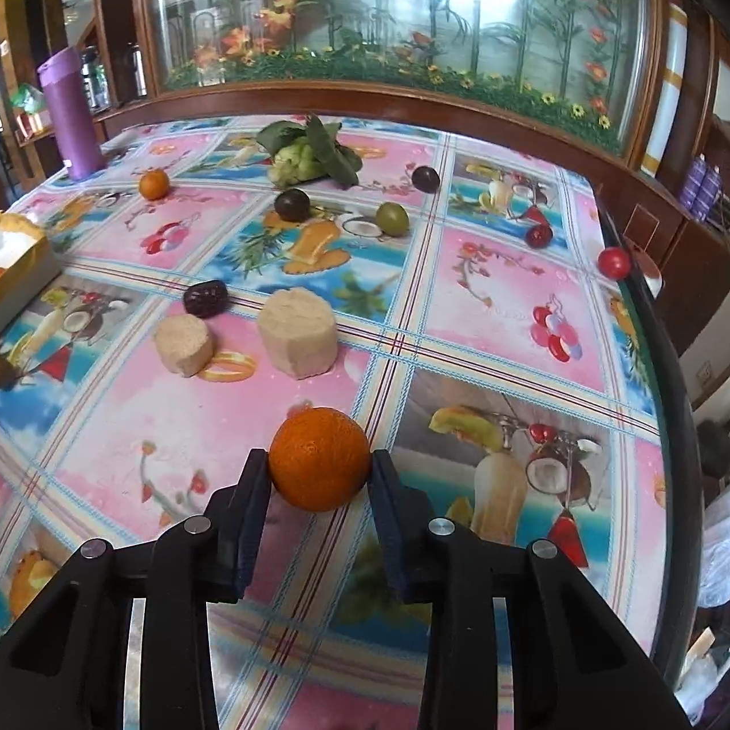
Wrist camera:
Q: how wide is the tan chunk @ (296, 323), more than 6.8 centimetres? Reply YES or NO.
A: NO.
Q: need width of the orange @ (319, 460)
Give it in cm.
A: About 3.3 centimetres.
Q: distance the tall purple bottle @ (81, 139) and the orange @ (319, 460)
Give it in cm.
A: About 55.7 centimetres.
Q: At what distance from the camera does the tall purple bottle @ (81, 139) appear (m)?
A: About 0.348 metres.
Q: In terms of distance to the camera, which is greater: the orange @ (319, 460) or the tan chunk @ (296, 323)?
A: The tan chunk.
